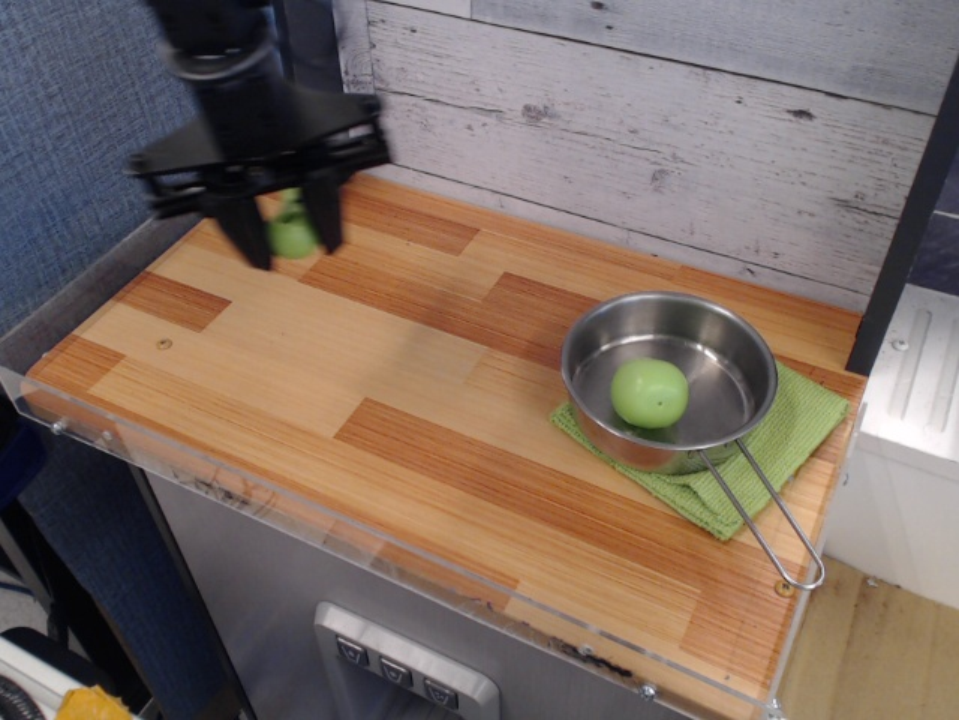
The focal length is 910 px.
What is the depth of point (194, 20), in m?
0.302
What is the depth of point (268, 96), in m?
0.332
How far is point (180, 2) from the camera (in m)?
0.297
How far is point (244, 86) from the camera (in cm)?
32.6
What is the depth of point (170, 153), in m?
0.357
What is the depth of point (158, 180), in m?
0.363
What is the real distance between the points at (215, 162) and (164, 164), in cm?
2.0
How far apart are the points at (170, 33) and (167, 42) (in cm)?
1.5
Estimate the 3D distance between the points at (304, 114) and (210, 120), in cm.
4.1
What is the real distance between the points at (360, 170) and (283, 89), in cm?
4.4
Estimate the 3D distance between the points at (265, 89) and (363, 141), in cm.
5.6
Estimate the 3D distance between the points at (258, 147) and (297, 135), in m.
0.016
